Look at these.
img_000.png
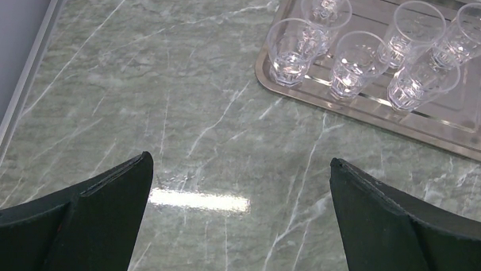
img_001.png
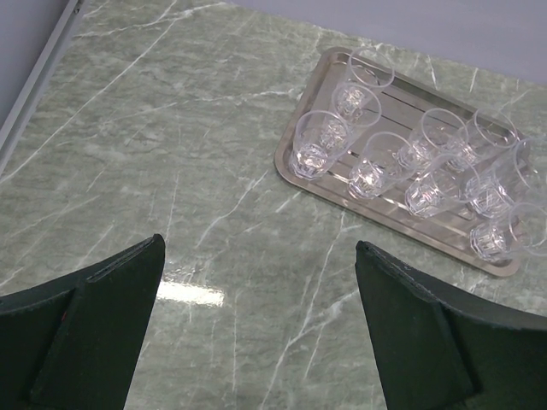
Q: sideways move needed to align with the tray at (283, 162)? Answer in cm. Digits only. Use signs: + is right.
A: 1.7
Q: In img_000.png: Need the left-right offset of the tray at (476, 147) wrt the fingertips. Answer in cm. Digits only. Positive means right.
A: 29.3
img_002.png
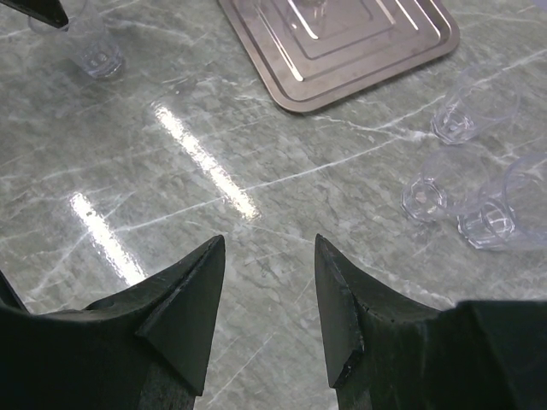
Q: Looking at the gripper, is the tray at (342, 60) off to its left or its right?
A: right
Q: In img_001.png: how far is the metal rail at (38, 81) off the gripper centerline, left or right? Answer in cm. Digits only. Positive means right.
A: -29.7
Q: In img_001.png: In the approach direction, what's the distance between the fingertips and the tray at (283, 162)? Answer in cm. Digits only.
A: 23.3
